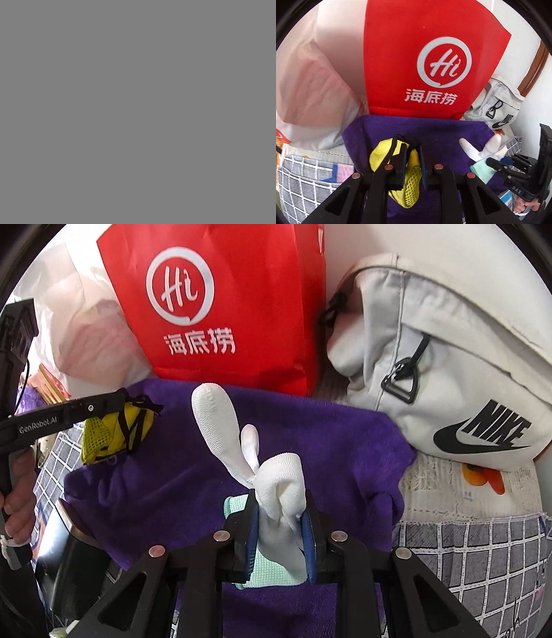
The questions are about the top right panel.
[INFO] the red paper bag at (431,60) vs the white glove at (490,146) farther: the white glove
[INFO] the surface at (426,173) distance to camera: 0.07 m
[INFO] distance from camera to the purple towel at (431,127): 0.22 m
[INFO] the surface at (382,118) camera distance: 0.20 m
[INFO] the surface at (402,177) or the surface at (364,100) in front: the surface at (402,177)
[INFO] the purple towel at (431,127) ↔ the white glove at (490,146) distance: 0.13 m
